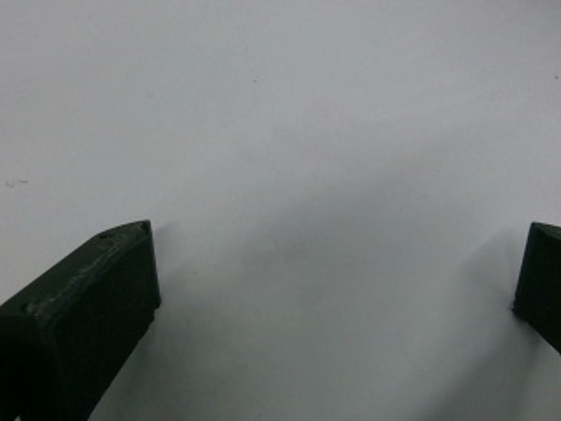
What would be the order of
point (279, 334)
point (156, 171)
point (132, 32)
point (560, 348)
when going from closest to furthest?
point (560, 348), point (279, 334), point (156, 171), point (132, 32)

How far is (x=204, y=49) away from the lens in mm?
145

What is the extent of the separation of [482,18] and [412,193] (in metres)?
0.09

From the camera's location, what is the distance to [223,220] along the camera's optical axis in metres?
0.11

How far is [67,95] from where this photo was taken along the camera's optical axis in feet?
0.45

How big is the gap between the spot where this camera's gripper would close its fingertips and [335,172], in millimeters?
20

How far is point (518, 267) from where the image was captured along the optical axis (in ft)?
0.33

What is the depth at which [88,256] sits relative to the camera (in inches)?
2.77

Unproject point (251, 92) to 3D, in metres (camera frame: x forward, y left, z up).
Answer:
(0.134, 0.010, 0.041)

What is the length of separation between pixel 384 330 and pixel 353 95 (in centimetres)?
7.9

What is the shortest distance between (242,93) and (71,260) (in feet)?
0.28

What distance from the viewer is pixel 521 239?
0.10m

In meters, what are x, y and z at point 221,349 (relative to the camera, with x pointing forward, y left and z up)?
(0.097, 0.015, -0.035)

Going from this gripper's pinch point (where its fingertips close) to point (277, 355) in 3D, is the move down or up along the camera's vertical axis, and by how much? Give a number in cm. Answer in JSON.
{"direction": "down", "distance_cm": 2.8}

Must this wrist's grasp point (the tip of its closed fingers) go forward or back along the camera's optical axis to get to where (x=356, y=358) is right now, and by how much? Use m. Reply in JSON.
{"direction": "back", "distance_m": 0.019}

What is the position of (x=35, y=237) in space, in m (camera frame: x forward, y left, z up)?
(0.114, 0.071, -0.008)

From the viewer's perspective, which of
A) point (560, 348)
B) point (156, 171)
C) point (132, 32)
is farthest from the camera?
point (132, 32)

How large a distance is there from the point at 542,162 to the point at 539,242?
52 mm

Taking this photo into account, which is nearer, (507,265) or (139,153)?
(507,265)

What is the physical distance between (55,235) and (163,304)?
0.04 meters

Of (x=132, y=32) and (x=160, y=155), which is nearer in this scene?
(x=160, y=155)

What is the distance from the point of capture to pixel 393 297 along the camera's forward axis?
0.10 m

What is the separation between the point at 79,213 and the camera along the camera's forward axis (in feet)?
0.38

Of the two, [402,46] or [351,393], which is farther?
[402,46]

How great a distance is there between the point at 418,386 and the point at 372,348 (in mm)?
14

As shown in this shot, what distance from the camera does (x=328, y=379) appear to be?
9.2 cm

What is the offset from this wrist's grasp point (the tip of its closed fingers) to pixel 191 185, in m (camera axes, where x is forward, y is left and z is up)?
(0.006, 0.044, 0.015)
